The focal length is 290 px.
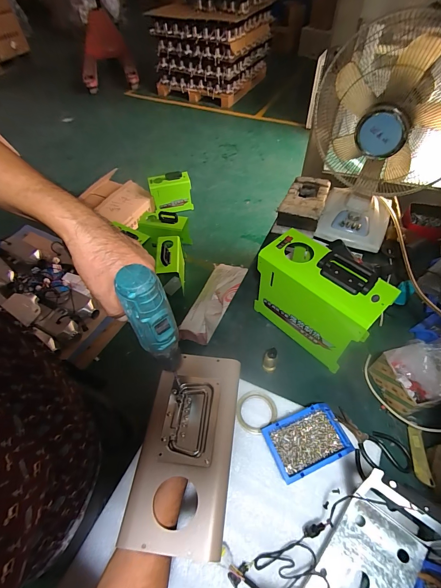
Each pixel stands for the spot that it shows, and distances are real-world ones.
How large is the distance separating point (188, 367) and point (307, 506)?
0.40m

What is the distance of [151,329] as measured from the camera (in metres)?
0.33

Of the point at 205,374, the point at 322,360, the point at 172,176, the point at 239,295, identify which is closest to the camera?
the point at 205,374

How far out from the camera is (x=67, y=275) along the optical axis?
1649 mm

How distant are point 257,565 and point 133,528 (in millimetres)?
320

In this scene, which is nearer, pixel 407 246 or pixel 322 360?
pixel 322 360

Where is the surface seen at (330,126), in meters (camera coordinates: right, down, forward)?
(0.498, -0.749, 1.340)

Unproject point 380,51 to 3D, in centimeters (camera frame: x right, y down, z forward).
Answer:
(38.8, -58.2, 72.7)

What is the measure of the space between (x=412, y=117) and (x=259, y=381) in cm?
77.4

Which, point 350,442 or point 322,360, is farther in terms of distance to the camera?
point 322,360

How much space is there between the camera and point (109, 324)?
159.7 cm

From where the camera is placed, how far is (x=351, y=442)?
62.4cm

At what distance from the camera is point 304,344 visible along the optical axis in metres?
0.80

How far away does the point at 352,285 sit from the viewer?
620 mm

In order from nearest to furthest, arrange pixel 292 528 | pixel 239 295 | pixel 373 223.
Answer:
pixel 292 528, pixel 239 295, pixel 373 223

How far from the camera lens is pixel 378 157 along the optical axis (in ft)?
2.67

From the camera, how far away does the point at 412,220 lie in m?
1.12

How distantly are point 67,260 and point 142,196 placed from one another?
0.79 meters

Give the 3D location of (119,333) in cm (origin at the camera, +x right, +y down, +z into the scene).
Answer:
(-56.0, 22.9, 160.8)

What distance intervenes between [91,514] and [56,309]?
3.843ft

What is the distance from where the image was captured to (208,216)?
2256 mm

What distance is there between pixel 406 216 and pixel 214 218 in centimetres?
138.0

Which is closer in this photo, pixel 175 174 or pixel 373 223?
pixel 373 223
